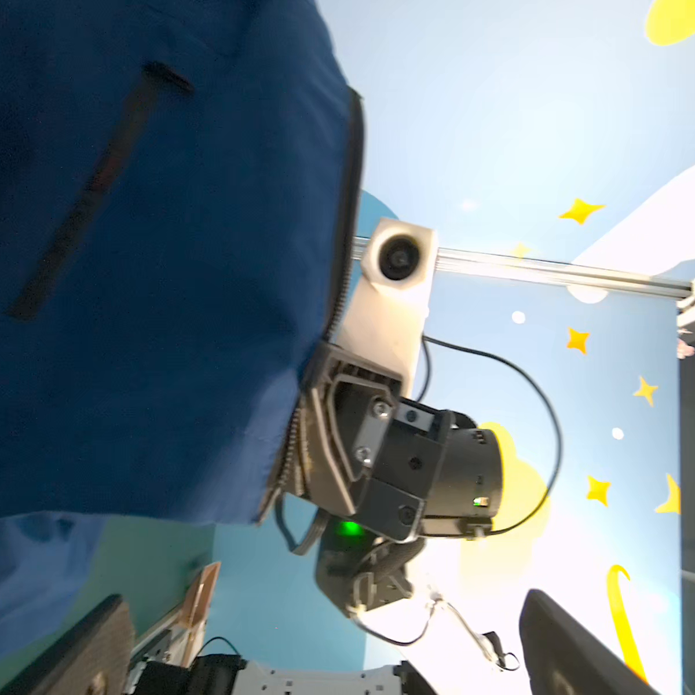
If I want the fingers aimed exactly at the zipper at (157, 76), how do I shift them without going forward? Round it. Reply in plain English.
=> Adjust 0.05 m to the left and 0.11 m up.
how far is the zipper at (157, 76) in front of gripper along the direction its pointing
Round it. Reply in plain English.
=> The zipper at (157, 76): 0.09 m.
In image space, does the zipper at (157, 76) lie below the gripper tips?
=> No.
